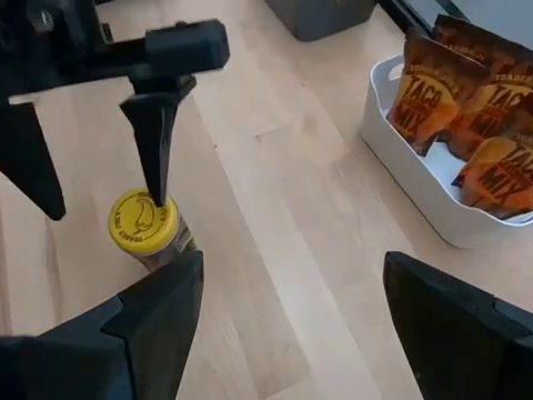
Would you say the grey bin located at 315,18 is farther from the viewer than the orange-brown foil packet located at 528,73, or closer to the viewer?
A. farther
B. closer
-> A. farther
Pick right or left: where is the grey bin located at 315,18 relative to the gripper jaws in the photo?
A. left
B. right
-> B. right
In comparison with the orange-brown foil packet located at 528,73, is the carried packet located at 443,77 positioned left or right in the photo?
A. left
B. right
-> A. left
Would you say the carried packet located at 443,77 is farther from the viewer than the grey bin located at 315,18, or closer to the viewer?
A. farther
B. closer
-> B. closer
